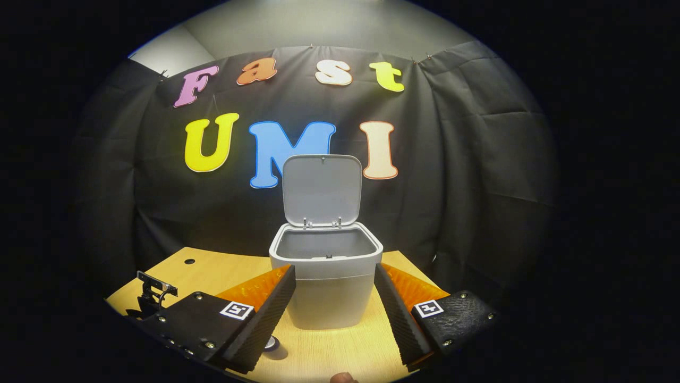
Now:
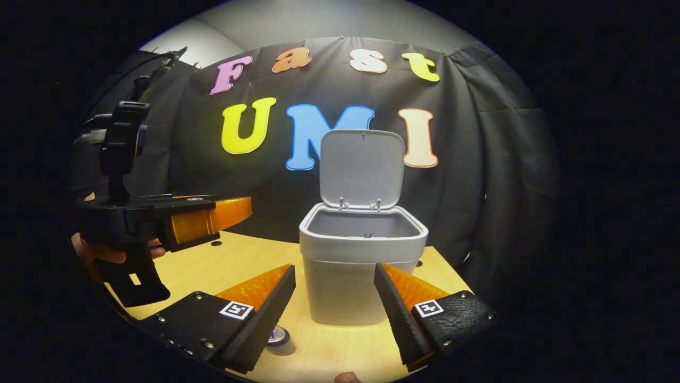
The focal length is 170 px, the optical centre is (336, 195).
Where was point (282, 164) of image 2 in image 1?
[246, 182]
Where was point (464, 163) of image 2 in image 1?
[424, 172]
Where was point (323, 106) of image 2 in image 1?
[286, 123]
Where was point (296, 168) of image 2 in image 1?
[260, 187]
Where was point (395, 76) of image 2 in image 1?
[359, 88]
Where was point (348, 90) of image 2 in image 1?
[311, 105]
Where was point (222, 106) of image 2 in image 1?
[186, 120]
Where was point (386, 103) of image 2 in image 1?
[348, 117]
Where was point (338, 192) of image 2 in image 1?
[301, 213]
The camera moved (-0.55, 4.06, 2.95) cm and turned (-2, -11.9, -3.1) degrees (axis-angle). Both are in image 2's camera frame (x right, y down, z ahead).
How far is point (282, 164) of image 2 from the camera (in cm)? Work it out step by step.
In image 1: (246, 182)
Lens distortion: too large to triangulate
Depth ~ 64.2 cm
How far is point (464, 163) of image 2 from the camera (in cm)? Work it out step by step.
In image 1: (424, 172)
Lens distortion: too large to triangulate
Depth ~ 59.5 cm
